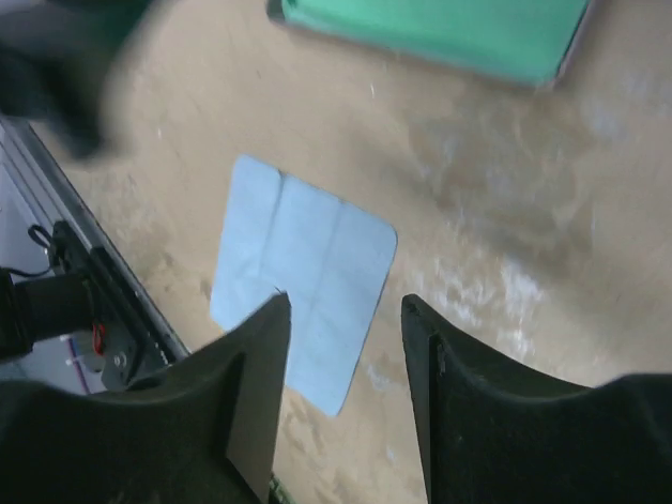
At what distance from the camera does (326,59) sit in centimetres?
23.4

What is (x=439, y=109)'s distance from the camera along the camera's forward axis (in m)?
0.199

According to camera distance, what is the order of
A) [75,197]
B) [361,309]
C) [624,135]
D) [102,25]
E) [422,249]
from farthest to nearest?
1. [75,197]
2. [361,309]
3. [422,249]
4. [624,135]
5. [102,25]

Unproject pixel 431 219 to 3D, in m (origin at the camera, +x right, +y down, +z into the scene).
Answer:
(0.048, -0.016, 0.209)

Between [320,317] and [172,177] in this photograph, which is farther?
[172,177]

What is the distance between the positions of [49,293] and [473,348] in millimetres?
445

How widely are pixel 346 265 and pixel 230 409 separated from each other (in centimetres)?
16.9

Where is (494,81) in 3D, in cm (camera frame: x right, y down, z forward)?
(6.9, -7.4, 18.1)

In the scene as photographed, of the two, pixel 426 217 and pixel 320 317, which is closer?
pixel 426 217

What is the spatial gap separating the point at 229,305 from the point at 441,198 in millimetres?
188

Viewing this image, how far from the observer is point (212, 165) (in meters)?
0.310

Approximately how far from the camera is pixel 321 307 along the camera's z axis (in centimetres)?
26.3

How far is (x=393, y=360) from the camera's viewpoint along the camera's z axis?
235 mm

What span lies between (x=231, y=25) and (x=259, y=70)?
0.132 ft

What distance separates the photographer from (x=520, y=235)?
0.603 feet

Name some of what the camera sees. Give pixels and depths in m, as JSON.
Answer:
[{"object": "light-blue cloth", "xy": [302, 302], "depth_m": 0.272}]

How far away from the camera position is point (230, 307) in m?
0.320

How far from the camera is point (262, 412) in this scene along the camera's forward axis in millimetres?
105
